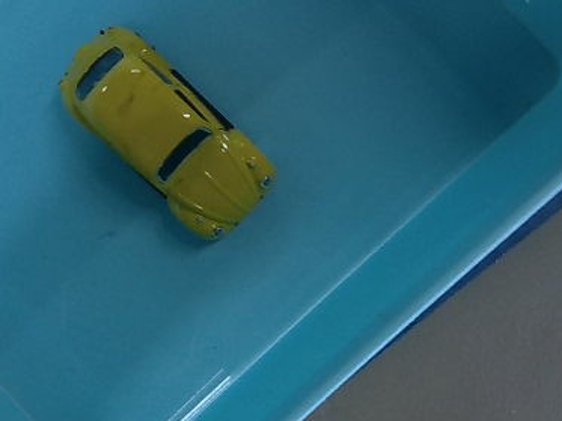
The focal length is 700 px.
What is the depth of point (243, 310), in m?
0.339
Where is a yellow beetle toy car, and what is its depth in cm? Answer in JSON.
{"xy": [121, 89], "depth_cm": 29.4}
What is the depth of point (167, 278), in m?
0.339
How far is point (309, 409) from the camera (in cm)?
24.0
